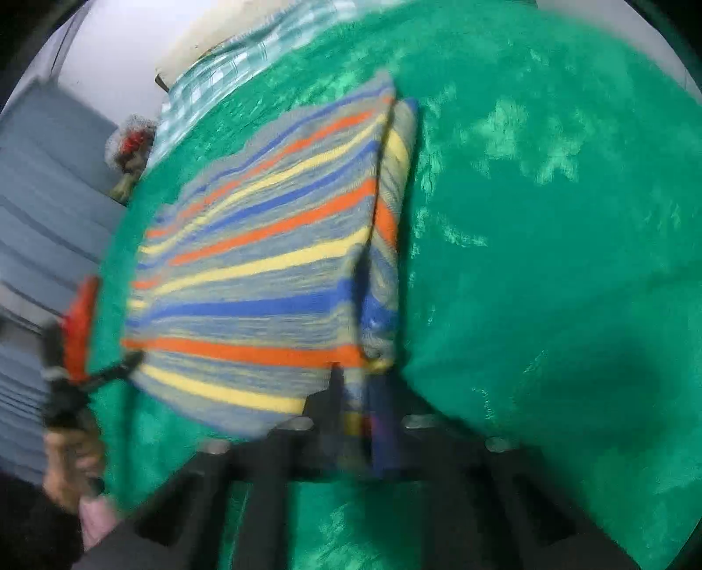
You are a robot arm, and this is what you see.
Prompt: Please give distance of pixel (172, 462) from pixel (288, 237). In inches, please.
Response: 7.0 in

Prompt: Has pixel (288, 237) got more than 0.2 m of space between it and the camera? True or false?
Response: False

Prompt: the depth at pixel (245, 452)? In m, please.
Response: 0.064 m

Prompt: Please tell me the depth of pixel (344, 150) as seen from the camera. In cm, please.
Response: 14.2 cm

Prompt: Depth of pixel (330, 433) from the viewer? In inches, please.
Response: 2.8 in

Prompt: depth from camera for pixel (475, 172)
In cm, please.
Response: 9.5 cm

